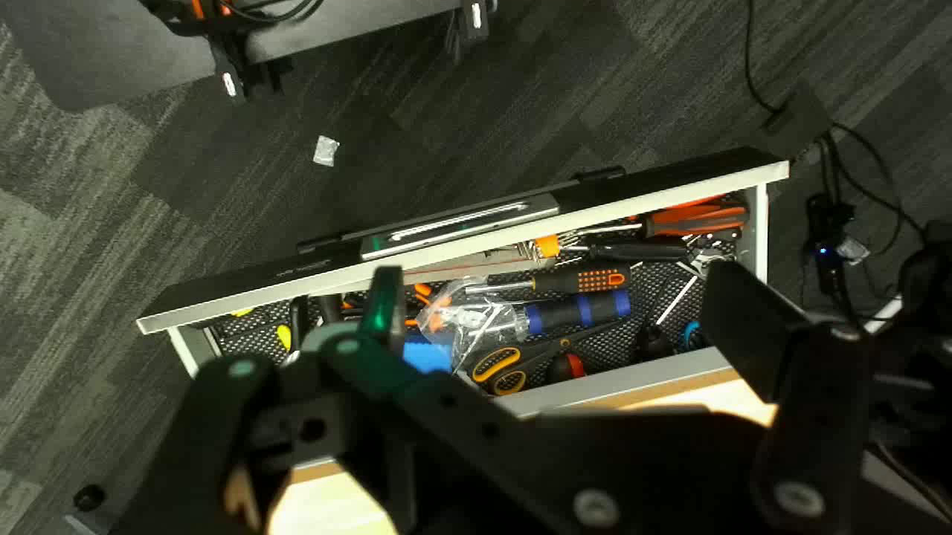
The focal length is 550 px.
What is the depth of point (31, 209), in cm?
126.9
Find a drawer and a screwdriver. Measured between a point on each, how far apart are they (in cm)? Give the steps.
Drawer: at (421, 244), depth ≈ 56.4 cm
Screwdriver: at (593, 277), depth ≈ 62.5 cm
Offset across the image ≈ 19.4 cm
Depth offset = 62.5 - 56.4 = 6.1 cm
Distance = √(offset across the image² + depth offset²) = √(19.4² + 6.1²) = 20.3 cm
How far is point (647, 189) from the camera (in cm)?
56.2
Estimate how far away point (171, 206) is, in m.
1.291
